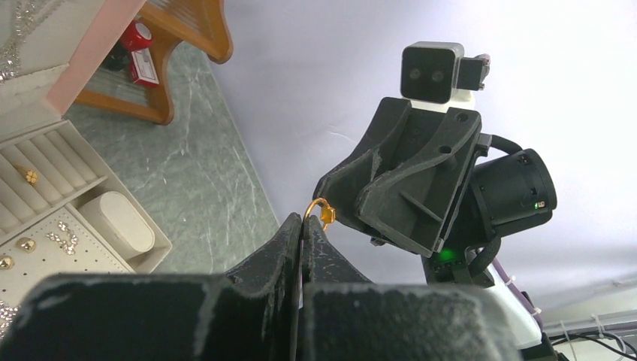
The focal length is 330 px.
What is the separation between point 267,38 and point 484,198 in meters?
0.625

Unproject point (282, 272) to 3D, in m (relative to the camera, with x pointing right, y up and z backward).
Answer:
(-0.009, -0.023, -0.081)

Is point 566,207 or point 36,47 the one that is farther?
point 566,207

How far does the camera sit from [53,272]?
0.860 feet

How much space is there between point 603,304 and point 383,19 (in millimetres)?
763

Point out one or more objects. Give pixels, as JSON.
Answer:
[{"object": "ring", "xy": [325, 211]}]

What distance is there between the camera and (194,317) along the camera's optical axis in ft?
0.105

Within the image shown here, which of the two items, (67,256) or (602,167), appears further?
(602,167)

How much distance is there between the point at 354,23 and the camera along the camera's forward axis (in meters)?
0.666

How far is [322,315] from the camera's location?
3.2cm

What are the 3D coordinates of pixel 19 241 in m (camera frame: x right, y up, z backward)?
(-0.232, -0.046, -0.250)

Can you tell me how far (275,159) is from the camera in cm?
79.0

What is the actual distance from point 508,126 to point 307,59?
0.438 meters

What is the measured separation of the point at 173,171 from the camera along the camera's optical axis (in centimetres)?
52.2

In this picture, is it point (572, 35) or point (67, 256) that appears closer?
point (67, 256)

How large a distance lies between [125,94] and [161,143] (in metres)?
0.088

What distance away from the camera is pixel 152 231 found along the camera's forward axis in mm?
350

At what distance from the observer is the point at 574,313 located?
2.265 ft
